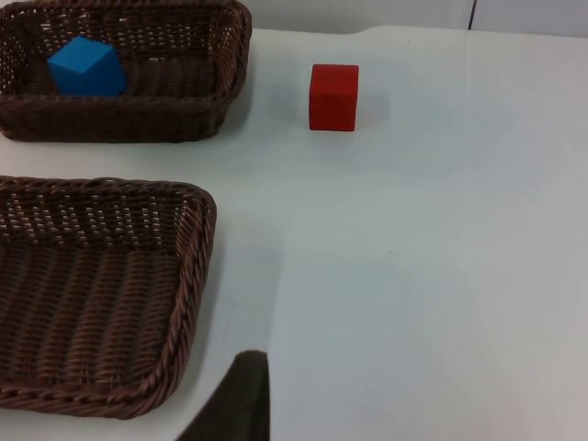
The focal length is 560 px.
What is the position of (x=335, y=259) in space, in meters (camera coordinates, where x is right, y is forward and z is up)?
(0.038, 0.488, -0.021)

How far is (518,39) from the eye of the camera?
69.7 centimetres

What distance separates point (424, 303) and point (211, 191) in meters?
0.229

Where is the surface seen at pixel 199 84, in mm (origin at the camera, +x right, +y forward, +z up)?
(-104, 631, 170)

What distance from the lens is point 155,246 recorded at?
19.03 inches

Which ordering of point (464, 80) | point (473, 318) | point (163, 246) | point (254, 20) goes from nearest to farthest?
point (473, 318), point (163, 246), point (464, 80), point (254, 20)

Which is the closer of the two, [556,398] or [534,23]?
[556,398]

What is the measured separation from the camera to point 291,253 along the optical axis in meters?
0.494

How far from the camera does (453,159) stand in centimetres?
56.5

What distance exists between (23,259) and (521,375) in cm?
41.3

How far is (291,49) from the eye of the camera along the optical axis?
0.701 meters

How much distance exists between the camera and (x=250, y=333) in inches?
17.41

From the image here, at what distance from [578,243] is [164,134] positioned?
1.327 ft

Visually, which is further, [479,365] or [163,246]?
[163,246]

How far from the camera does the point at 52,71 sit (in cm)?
58.3

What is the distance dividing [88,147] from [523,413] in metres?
0.476

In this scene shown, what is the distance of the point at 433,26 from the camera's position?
0.723 meters

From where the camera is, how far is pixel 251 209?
53.0cm

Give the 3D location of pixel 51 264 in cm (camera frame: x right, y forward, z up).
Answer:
(-20.6, 48.2, -2.4)

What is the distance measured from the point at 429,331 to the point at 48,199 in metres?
0.328

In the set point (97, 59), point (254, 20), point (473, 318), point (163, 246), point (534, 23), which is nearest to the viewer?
point (473, 318)

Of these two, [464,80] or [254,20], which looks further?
[254,20]

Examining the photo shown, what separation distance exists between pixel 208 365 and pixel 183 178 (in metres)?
0.209
